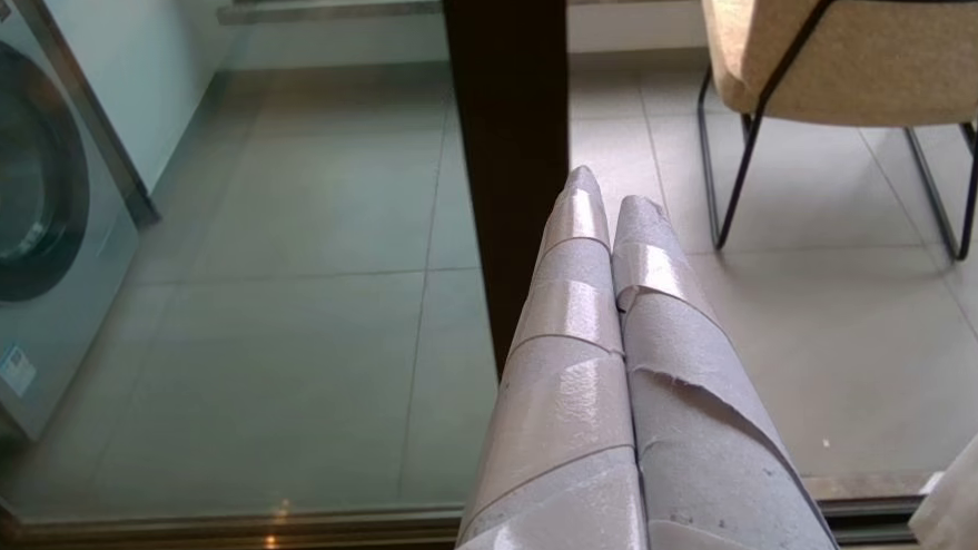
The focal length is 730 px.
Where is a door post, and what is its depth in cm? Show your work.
Position in the image: (502, 97)
Opposite edges: (461, 126), (567, 121)
Apparent size = √((567 - 461)² + (126 - 121)²) = 106 px
Actual size ≈ 8.4 cm
Distance = focal length × actual size / apparent size = 730 × 8.4 / 106 = 57.8 cm
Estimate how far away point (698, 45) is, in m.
2.25
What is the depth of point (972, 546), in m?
1.02
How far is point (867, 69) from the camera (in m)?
1.36
